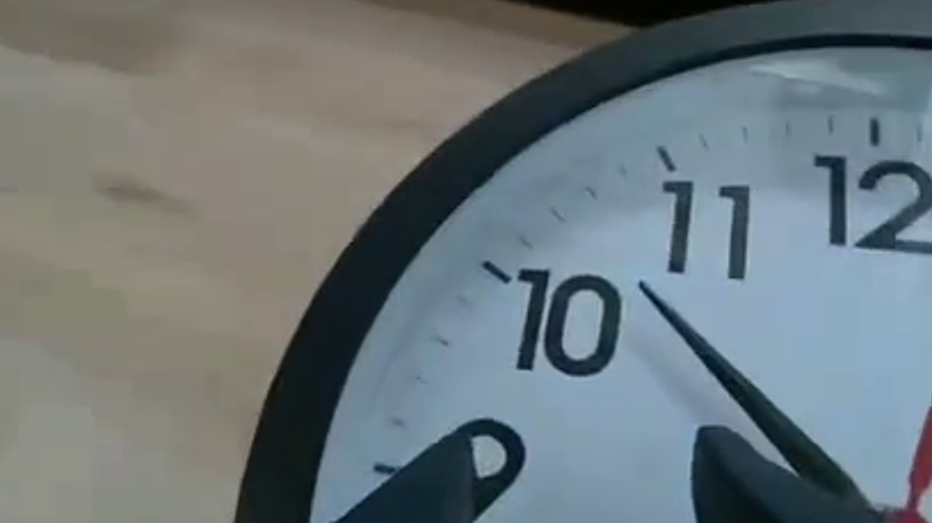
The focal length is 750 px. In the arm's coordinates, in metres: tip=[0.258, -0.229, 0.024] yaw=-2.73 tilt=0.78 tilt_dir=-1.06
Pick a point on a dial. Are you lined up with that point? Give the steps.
Dial: pixel (764, 382)
Going straight down, the gripper lands at: (601, 508)
Error right in the picture ~ 0.032 m
Error up in the picture ~ 0.024 m
Picture right, in the arm's axes = (cos(yaw), sin(yaw)) = (cos(-2.73), sin(-2.73)) = (-0.916, -0.400)
Picture up, in the arm's axes = (-sin(yaw), cos(yaw)) = (0.400, -0.916)
Move = error right * picture right + error up * picture up = 0.032 * (-0.916, -0.400) + 0.024 * (0.400, -0.916) = (-0.020, -0.035) m
New position = tip + move = (0.258, -0.229) + (-0.020, -0.035) = (0.238, -0.264) m
Length of the move = sqrt((-0.020)**2 + (-0.035)**2) = 0.040 m
Lined up (within 0.02 m)? 0.040 >= 0.02, so no
